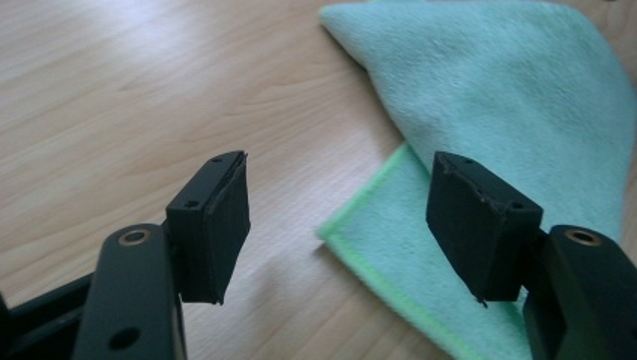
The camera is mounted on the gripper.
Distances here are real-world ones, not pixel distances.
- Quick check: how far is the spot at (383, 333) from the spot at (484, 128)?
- 11.1cm
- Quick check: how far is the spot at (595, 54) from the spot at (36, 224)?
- 30.2cm
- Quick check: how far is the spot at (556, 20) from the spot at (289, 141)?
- 16.4cm
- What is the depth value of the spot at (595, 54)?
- 18.3cm
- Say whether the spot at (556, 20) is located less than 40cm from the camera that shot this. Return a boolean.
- True
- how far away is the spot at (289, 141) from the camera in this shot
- 17.6cm
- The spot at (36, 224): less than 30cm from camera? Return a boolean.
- True
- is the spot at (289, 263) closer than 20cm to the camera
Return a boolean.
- True
